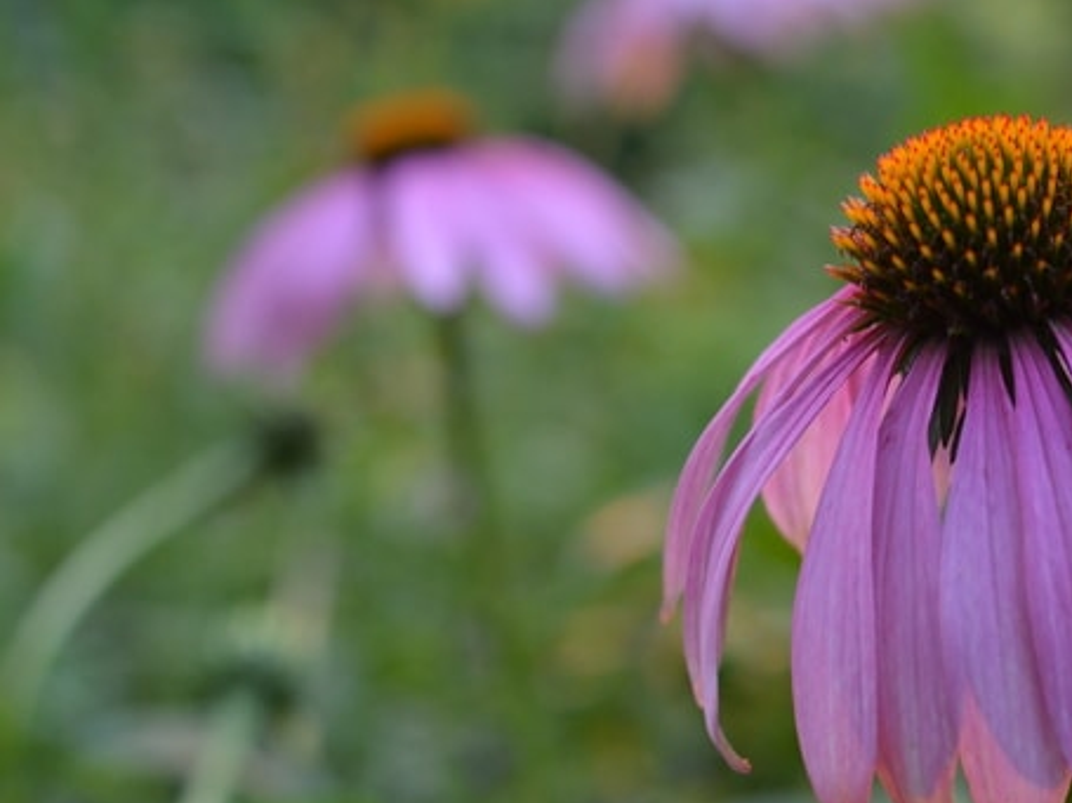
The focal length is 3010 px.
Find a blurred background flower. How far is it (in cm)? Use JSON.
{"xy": [429, 231], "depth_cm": 50.8}
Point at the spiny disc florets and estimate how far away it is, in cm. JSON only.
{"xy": [988, 229], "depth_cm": 29.4}
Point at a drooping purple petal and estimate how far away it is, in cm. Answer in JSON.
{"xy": [997, 629], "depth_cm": 25.7}
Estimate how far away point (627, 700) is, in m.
0.638
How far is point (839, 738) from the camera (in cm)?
25.7
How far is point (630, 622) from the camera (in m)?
0.653
